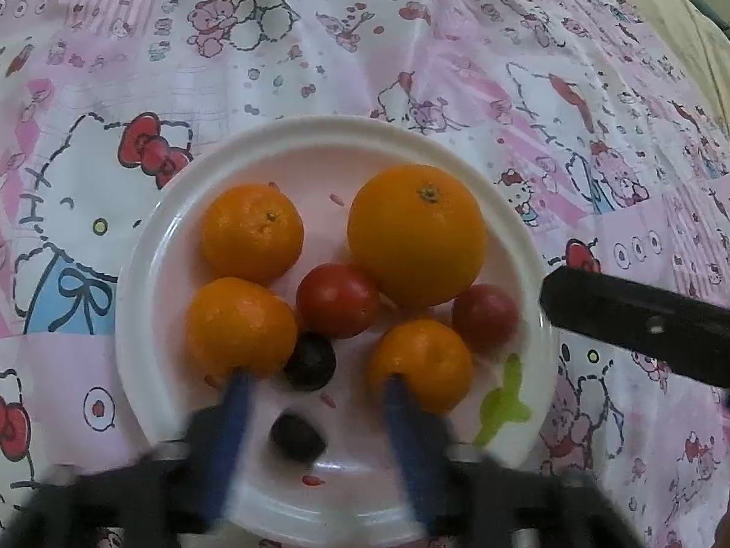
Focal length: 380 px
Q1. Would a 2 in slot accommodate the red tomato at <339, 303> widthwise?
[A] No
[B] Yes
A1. [B] Yes

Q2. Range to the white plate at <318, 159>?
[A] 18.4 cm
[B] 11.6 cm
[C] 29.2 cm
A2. [A] 18.4 cm

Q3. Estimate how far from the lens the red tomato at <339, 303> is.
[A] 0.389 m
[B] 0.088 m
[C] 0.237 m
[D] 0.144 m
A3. [D] 0.144 m

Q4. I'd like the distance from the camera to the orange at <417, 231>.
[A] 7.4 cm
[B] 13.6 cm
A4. [B] 13.6 cm

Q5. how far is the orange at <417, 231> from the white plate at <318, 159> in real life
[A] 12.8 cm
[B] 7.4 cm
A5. [B] 7.4 cm

